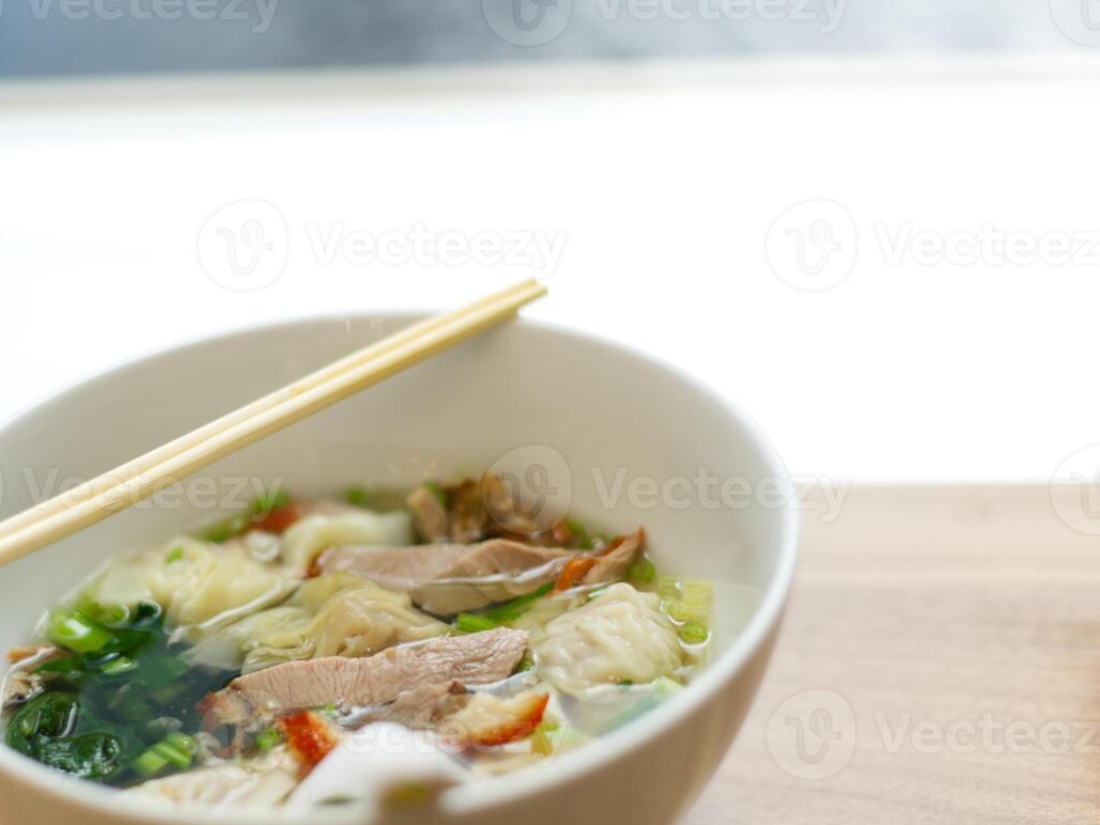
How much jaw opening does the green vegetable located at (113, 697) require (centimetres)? 5.5cm
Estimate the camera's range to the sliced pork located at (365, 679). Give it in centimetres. 45.8cm
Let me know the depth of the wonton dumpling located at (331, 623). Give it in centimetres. 48.0cm
